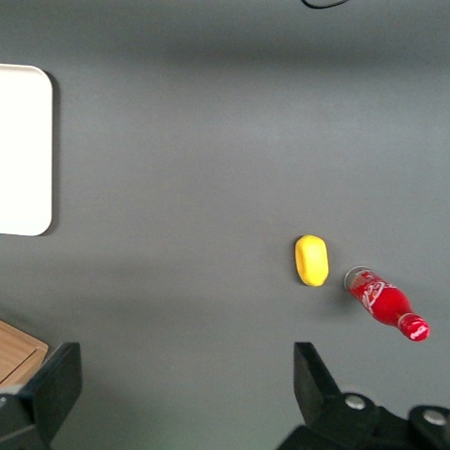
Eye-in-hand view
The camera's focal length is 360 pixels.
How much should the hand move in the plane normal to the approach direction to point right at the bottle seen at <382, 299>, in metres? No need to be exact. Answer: Aligning the claw with the bottle seen at <382, 299> in the gripper's own frame takes 0.24 m to the right and 0.08 m down.
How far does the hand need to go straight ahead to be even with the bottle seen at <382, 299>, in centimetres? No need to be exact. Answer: In the gripper's forward direction, the gap from the tips to the bottle seen at <382, 299> measures 31 cm.
